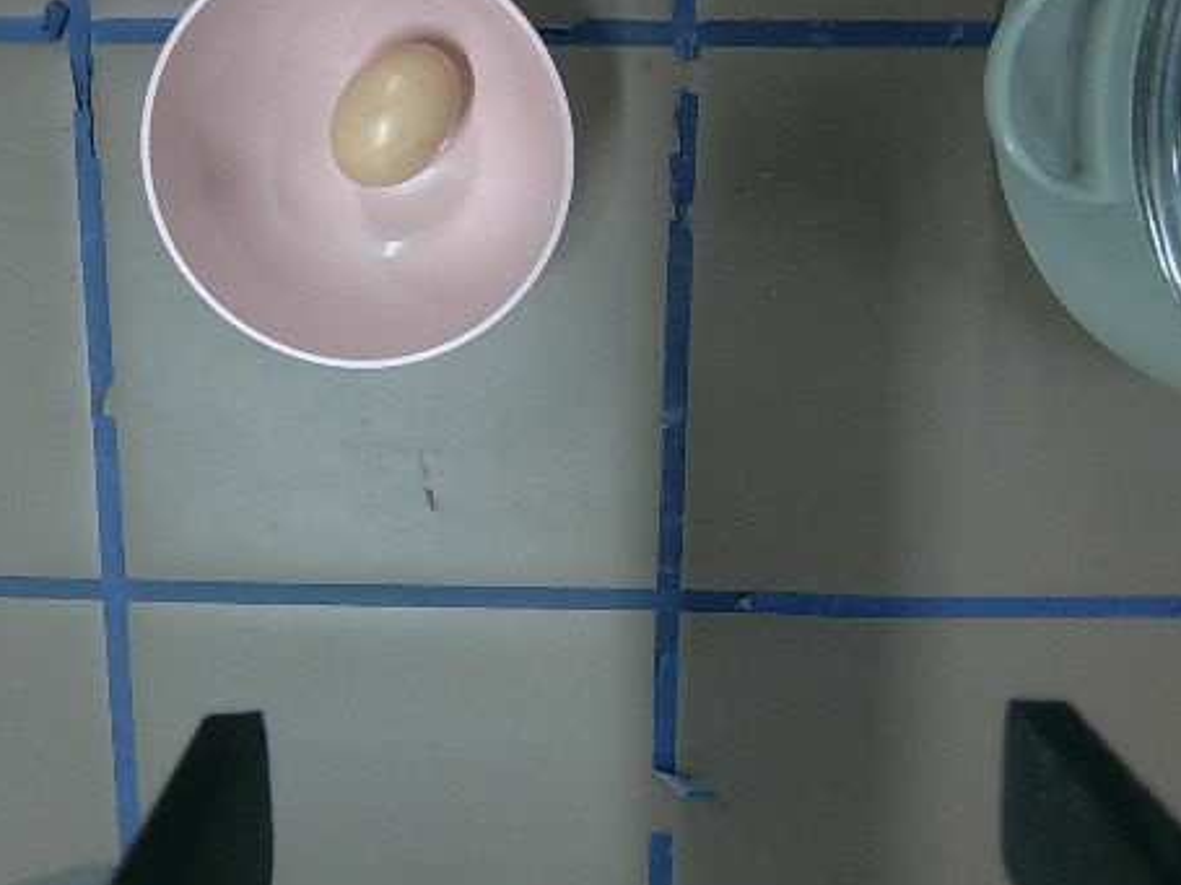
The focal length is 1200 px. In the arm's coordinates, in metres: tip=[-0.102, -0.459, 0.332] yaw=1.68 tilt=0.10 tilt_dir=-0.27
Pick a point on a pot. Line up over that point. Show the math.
Pot: at (1086, 201)
Spot straight below the gripper: (594, 289)
Error right in the image ≈ 0.149 m
Error up in the image ≈ 0.047 m
Image right, in the arm's axes = (cos(yaw), sin(yaw)) = (cos(1.68), sin(1.68)) = (-0.109, 0.994)
Image up, in the arm's axes = (-sin(yaw), cos(yaw)) = (-0.994, -0.109)
Move = error right * image right + error up * image up = 0.149 * (-0.109, 0.994) + 0.047 * (-0.994, -0.109) = (-0.063, 0.143) m
Goal = tip + move = (-0.102, -0.459) + (-0.063, 0.143) = (-0.165, -0.316) m
Distance to move = sqrt((-0.063)^2 + 0.143^2) = 0.156 m
Already lined up (within 0.02 m)? 0.156 >= 0.02, so no
